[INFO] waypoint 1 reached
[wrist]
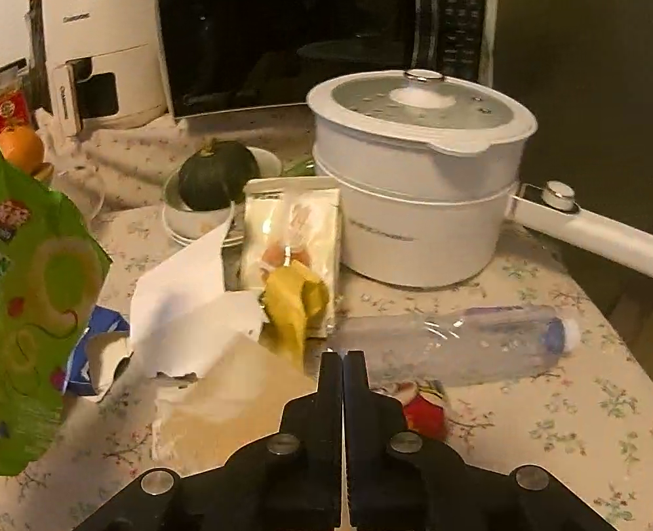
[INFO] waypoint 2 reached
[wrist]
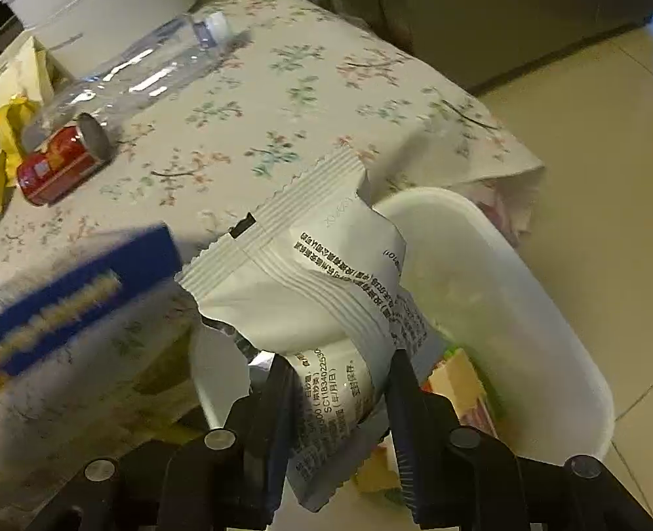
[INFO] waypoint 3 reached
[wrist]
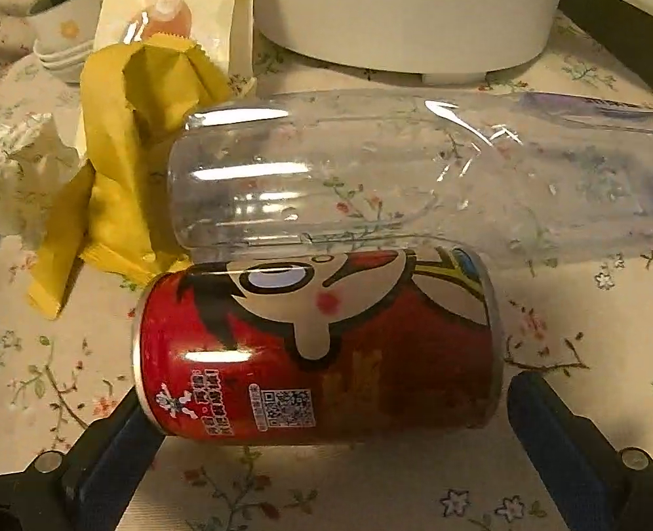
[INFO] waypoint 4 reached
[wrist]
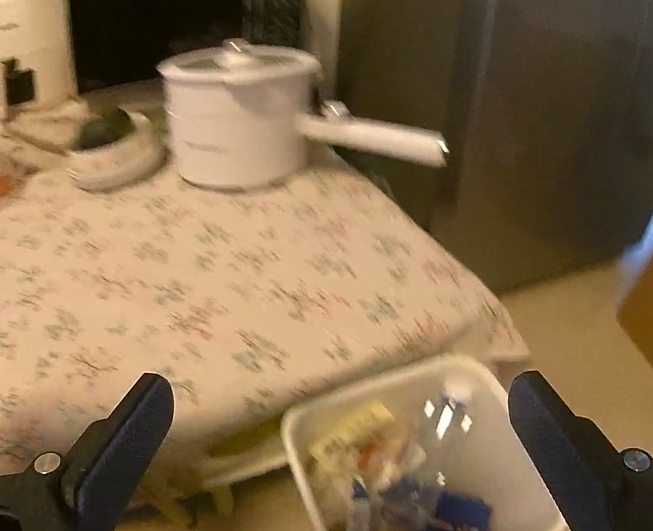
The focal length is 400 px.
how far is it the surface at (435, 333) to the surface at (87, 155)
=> 54.7 centimeters
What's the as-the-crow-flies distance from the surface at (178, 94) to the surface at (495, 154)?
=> 49.1 centimeters
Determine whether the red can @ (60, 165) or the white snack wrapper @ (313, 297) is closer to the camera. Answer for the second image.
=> the white snack wrapper
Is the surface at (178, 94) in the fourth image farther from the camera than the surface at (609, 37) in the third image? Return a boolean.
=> true
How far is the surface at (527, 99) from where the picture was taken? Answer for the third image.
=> 12.6 centimeters
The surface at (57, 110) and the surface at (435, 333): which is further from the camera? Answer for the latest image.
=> the surface at (57, 110)
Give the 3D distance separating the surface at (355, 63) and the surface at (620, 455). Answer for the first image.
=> 54.4 centimeters
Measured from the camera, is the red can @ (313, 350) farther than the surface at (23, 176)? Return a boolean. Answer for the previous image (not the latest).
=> false
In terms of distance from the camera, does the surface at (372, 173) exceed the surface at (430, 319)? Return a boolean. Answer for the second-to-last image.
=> true
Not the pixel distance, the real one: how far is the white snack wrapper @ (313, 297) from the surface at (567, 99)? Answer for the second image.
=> 72.3 centimeters
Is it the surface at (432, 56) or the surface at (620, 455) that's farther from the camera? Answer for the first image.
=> the surface at (432, 56)
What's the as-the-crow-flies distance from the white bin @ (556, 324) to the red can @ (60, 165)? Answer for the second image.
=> 39.2 centimeters
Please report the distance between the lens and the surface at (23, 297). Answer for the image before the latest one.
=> 15.6 centimeters
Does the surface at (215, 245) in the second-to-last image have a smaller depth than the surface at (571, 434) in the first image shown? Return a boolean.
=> true
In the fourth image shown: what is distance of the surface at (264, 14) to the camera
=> 63.2 centimeters
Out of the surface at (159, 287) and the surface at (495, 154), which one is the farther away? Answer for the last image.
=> the surface at (495, 154)
